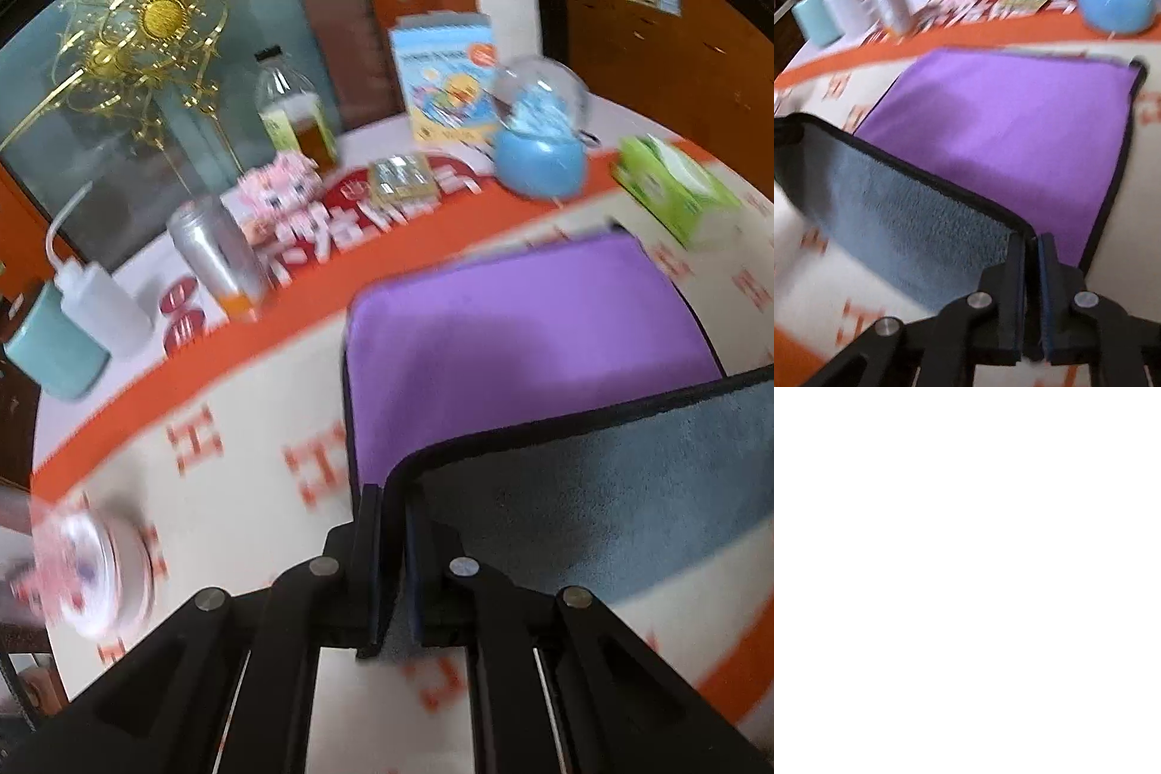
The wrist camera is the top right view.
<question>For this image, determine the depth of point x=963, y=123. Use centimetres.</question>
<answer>It's roughly 28.3cm from the lens.</answer>
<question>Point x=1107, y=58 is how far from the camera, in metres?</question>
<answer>0.275m.</answer>
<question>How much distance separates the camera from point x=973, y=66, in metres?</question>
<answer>That's 0.321m.</answer>
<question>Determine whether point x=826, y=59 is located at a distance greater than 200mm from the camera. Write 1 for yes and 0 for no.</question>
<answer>1</answer>
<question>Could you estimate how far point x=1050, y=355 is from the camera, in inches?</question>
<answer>Depth: 2.6in.</answer>
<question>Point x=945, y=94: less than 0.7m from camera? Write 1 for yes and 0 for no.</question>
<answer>1</answer>
